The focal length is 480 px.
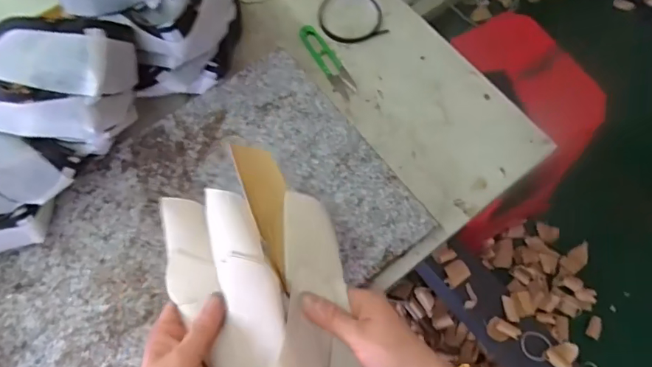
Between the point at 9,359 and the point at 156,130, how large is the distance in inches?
10.96

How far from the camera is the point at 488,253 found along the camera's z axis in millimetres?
1226

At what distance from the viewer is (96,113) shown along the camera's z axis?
426 millimetres

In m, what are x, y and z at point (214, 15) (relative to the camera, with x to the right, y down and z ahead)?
(-0.114, -0.172, 0.494)

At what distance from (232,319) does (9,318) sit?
0.27 meters

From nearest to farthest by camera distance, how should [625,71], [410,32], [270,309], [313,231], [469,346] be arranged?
1. [270,309]
2. [313,231]
3. [410,32]
4. [469,346]
5. [625,71]

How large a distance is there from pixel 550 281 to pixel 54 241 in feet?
3.70

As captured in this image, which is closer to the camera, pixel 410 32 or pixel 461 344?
pixel 410 32

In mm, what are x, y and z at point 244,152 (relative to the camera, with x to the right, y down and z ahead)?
(-66, -25, 393)

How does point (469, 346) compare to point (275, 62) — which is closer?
point (275, 62)

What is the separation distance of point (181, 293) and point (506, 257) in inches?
41.28

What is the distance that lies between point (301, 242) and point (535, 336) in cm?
75.2

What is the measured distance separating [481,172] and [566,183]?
128.6 cm

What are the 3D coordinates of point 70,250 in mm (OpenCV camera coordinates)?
(-274, 71, 518)

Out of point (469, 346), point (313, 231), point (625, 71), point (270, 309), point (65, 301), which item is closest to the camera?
point (270, 309)

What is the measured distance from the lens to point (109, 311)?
49.5 centimetres

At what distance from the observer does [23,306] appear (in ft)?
1.62

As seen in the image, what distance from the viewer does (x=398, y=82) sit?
637mm

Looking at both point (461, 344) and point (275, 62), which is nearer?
point (275, 62)

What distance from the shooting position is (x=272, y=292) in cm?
36.9

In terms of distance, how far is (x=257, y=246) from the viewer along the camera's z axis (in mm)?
380

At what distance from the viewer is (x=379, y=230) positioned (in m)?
0.54

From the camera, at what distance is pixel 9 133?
0.43 metres
